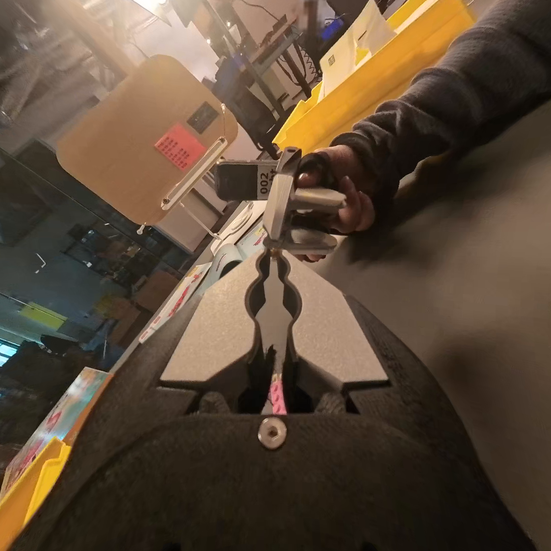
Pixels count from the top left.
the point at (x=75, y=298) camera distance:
158.4 in
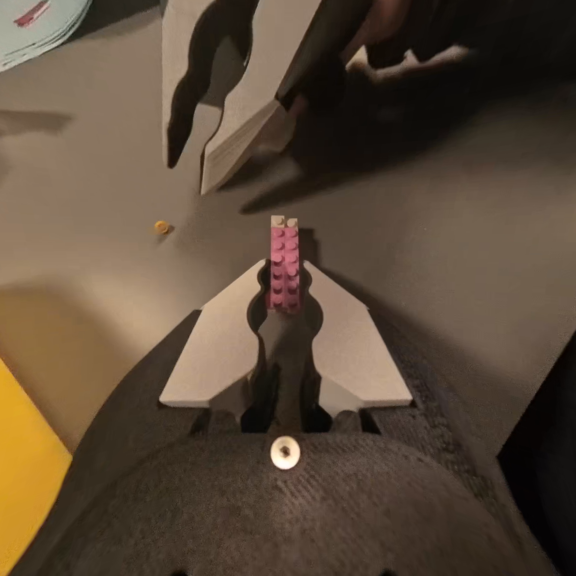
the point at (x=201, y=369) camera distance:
2.8 in
